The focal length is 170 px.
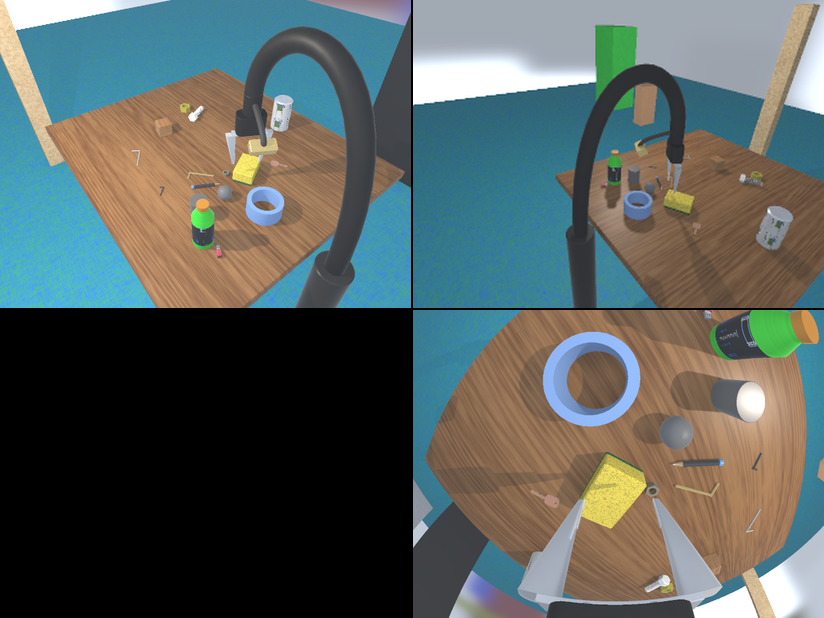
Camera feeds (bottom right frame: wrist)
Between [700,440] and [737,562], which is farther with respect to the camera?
[737,562]

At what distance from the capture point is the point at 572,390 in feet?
0.657

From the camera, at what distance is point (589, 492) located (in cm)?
22.1

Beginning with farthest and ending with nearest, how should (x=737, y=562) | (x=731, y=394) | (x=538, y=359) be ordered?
(x=737, y=562) → (x=538, y=359) → (x=731, y=394)

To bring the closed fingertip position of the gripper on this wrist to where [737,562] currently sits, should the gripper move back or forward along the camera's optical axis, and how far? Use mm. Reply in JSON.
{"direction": "forward", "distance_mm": 228}

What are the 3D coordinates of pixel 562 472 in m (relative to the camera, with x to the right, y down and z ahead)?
(-0.087, 0.013, 0.255)

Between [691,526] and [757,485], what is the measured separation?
16.2 cm

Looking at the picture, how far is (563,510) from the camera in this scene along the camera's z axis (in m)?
0.290

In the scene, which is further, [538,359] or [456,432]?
[456,432]

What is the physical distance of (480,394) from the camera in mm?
194

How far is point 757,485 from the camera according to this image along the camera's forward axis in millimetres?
268

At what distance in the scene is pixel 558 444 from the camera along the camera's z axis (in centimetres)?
23.4

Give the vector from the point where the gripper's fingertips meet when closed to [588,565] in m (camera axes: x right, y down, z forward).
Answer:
(-0.076, 0.219, 0.198)

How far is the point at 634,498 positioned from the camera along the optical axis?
0.738 feet

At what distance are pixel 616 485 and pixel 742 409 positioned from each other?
0.586 ft

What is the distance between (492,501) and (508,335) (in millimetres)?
313

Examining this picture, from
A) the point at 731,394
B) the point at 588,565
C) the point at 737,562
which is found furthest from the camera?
the point at 737,562

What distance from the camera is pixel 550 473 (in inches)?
10.05

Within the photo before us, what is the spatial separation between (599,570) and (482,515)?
32.8cm

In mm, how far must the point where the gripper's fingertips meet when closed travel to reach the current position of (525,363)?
216

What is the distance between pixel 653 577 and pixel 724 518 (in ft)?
0.863

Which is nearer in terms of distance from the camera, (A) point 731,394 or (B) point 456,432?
(A) point 731,394

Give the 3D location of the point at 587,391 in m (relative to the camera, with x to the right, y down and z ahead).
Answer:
(-0.040, -0.092, 0.202)

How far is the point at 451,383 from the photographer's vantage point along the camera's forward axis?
2.535 ft

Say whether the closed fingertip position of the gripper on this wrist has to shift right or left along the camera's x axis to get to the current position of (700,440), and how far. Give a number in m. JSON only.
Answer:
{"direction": "right", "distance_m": 0.120}

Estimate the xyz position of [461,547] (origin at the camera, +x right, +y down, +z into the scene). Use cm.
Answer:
(-111.7, 59.1, 74.5)

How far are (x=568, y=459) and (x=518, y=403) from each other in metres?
0.113
